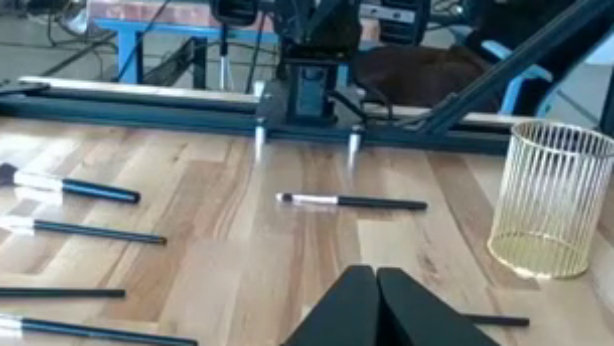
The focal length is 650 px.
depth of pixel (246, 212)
approx. 56.2 centimetres

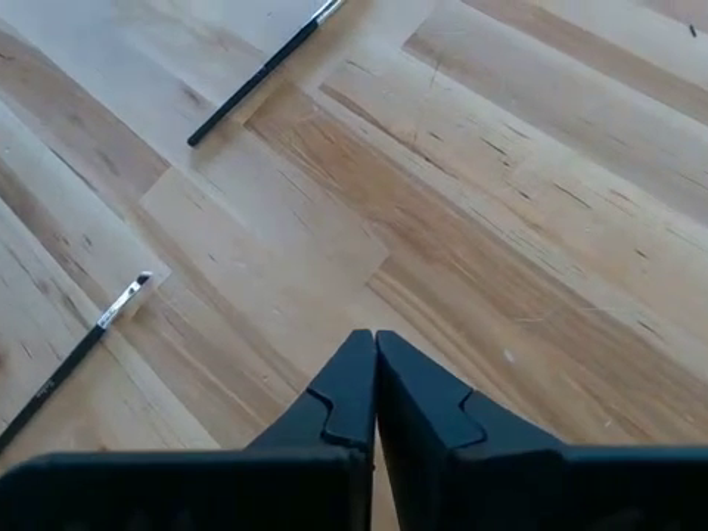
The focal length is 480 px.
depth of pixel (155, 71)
approx. 29.9 centimetres

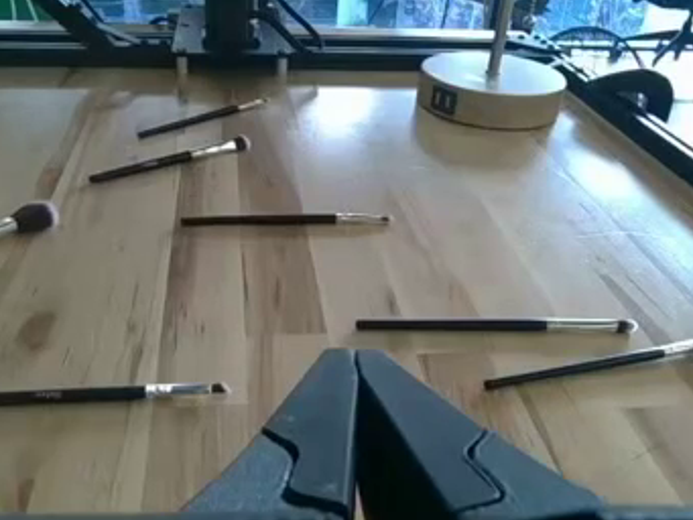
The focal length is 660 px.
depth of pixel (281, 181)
approx. 49.9 centimetres

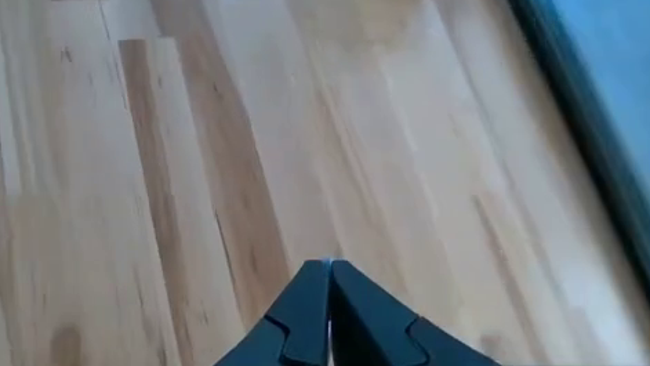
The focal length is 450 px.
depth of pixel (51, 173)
approx. 29.1 centimetres

